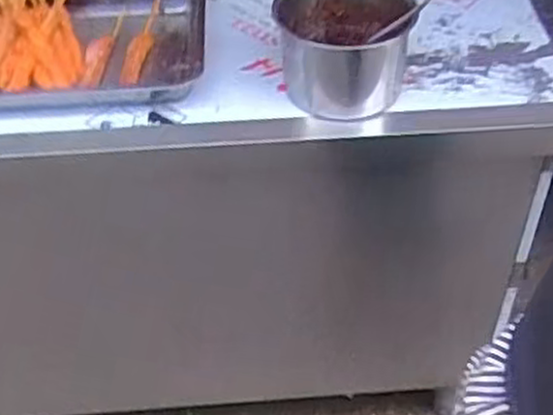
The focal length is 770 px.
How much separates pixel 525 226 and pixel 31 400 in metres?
0.897

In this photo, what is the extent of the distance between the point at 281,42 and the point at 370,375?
67.2 cm

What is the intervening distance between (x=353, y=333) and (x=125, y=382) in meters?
0.420

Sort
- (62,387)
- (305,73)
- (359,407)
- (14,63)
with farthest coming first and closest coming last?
1. (359,407)
2. (62,387)
3. (14,63)
4. (305,73)

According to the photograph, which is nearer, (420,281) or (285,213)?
(285,213)

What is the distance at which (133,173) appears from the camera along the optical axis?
100.0cm

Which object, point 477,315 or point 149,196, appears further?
point 477,315

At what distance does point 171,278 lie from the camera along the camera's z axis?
1227mm

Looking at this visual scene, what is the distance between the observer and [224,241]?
1162mm

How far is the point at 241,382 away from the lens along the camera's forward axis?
4.712ft

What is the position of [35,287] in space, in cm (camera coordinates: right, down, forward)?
(-36.9, 12.3, 120.7)

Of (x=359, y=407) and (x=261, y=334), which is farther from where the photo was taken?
(x=359, y=407)

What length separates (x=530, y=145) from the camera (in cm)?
101.0

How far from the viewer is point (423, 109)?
99.2 cm

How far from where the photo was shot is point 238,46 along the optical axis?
1130 millimetres

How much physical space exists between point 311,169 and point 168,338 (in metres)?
0.482

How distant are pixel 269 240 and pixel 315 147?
23.5cm

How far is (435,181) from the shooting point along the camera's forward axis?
106.4 centimetres

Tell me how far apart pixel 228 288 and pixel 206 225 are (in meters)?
0.172

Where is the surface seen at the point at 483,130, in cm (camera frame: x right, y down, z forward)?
(26.4, -9.9, 97.4)

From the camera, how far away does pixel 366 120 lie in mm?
980

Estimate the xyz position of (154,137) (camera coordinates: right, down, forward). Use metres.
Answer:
(-0.150, -0.086, 0.965)

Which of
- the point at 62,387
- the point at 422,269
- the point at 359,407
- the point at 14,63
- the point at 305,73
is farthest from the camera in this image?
the point at 359,407
